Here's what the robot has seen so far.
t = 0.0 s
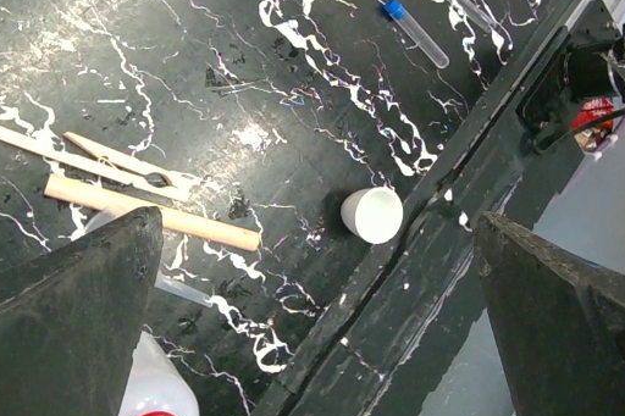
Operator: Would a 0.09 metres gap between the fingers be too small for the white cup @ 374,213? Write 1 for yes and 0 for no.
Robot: 0
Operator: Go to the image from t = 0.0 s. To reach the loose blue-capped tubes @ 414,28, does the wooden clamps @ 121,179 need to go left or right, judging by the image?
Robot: right
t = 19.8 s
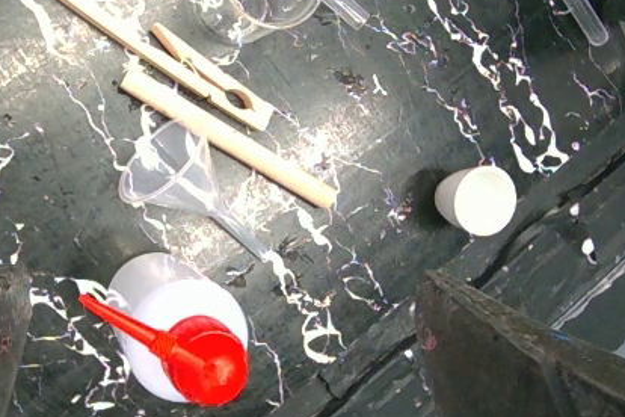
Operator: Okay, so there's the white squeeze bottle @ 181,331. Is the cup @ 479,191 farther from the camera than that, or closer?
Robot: farther
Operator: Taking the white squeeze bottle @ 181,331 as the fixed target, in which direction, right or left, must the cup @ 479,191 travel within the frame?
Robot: left
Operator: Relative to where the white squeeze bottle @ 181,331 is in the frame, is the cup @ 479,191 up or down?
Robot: up
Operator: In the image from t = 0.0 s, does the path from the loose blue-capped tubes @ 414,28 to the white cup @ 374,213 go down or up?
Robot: down
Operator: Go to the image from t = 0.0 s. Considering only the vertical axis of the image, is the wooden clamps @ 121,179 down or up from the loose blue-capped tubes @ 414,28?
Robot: down
